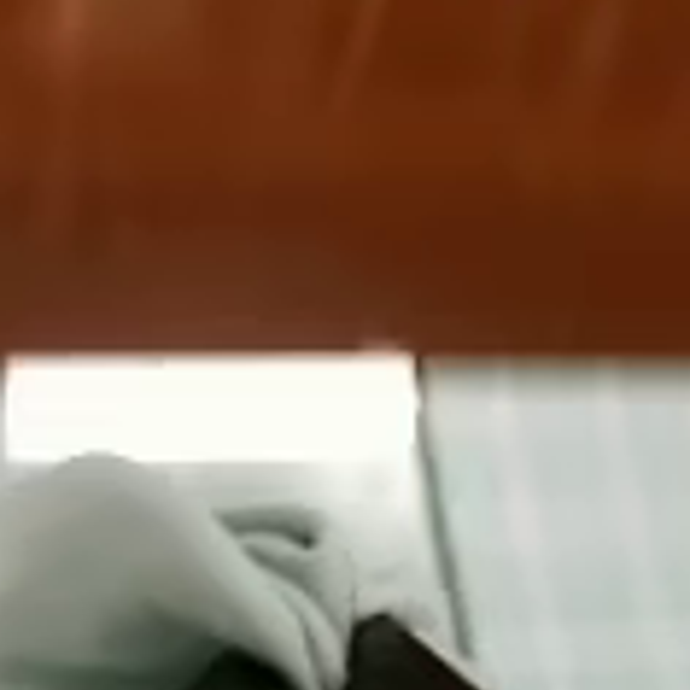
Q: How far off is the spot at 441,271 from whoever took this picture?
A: 61.6 cm
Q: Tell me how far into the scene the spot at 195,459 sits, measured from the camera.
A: 54.4 cm
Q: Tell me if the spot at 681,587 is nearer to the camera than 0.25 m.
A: no
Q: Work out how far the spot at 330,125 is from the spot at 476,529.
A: 20.2 cm
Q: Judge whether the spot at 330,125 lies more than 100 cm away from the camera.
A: no
